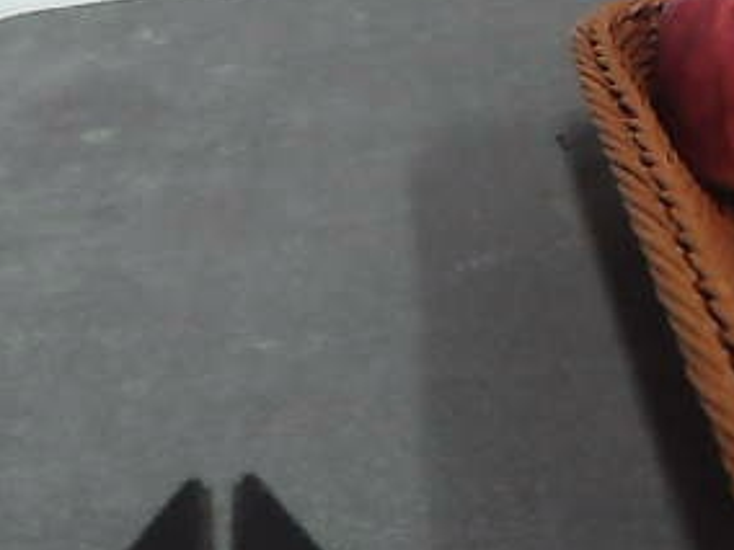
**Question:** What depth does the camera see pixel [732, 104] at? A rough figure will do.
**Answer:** 0.37 m

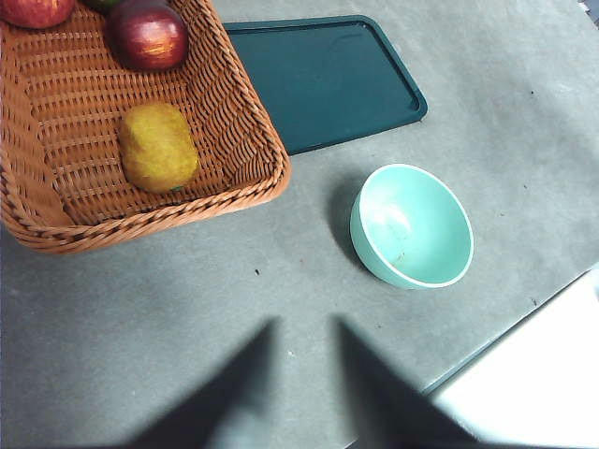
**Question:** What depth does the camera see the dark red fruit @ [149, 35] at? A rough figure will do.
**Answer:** 0.34 m

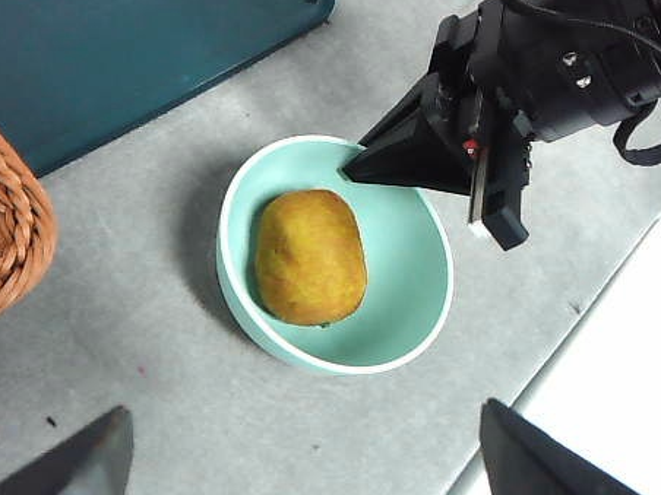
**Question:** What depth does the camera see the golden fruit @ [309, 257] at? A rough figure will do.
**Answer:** 0.31 m

